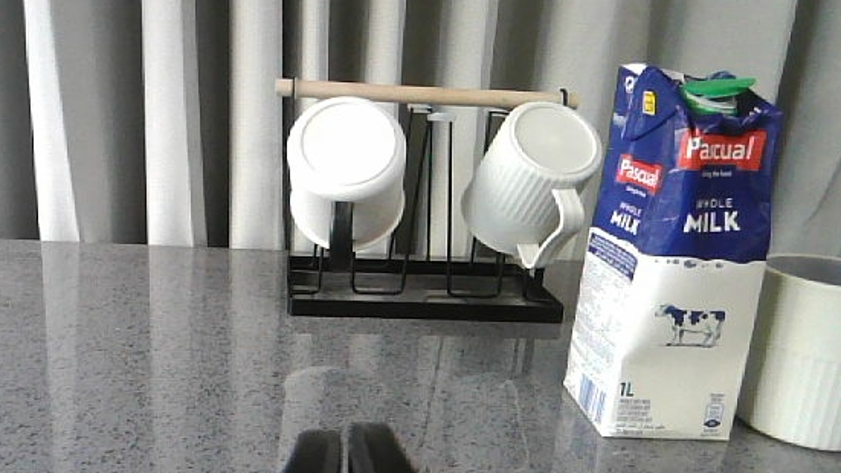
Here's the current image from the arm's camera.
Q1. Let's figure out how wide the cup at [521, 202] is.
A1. 3.4 inches.

